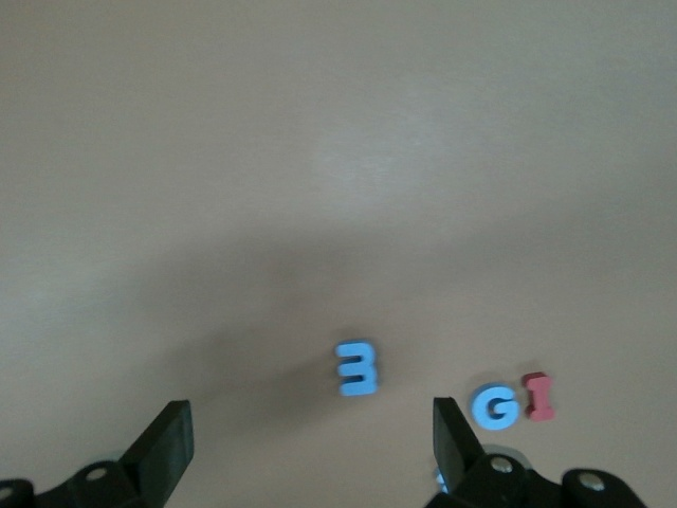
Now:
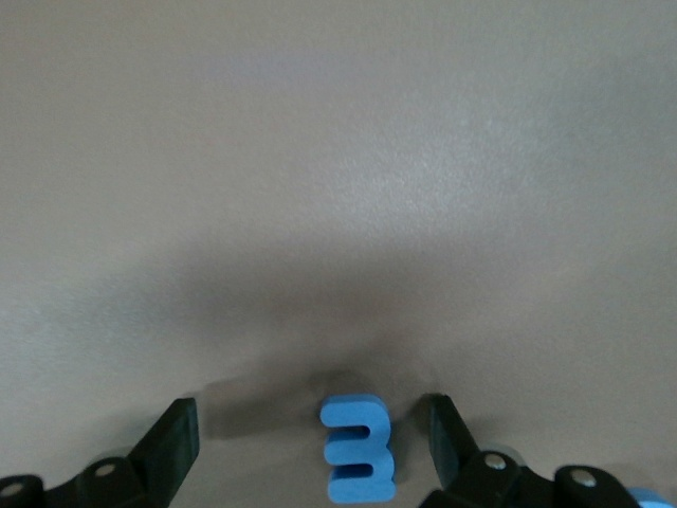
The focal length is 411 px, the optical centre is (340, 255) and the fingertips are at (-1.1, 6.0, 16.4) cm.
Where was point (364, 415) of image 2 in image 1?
[358, 350]
